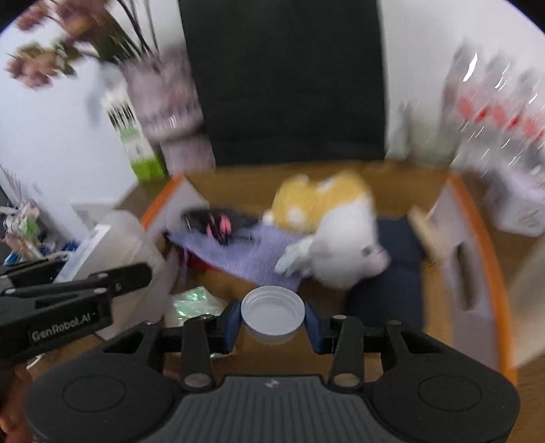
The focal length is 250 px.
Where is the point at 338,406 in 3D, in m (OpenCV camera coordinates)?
(0.014, 0.035, 0.047)

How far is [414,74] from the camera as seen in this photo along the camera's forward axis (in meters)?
0.269

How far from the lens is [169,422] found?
4.0cm

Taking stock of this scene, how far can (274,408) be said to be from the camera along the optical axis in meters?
0.047

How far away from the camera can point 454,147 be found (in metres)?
0.274

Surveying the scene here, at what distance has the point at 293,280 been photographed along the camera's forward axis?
212 millimetres

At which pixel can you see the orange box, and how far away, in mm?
[477,232], 165 mm

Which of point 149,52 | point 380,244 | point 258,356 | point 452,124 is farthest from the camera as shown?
point 452,124

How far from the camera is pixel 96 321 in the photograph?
94 millimetres

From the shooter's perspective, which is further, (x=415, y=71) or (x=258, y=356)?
(x=415, y=71)

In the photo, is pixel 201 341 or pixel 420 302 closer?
pixel 201 341

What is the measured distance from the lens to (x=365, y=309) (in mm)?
187

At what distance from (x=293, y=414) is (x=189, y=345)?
0.041 metres

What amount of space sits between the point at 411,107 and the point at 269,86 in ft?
0.624

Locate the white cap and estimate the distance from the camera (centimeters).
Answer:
(273,315), 13.1 centimeters

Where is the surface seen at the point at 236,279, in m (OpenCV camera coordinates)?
(-0.038, 0.035, 0.255)

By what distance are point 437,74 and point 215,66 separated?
0.319 metres

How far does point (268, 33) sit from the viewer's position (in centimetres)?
21.2

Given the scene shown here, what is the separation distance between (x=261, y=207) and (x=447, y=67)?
0.354m
